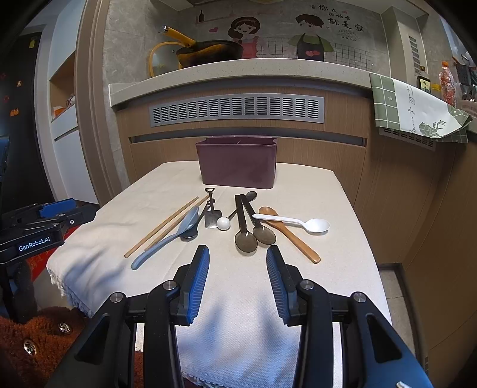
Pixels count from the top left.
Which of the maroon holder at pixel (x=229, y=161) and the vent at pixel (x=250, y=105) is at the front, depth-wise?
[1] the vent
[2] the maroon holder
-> [2] the maroon holder
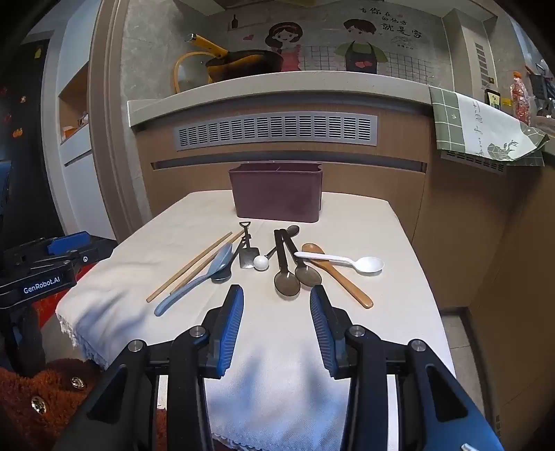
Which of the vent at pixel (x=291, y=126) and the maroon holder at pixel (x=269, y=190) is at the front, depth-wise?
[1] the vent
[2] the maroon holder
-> [2] the maroon holder
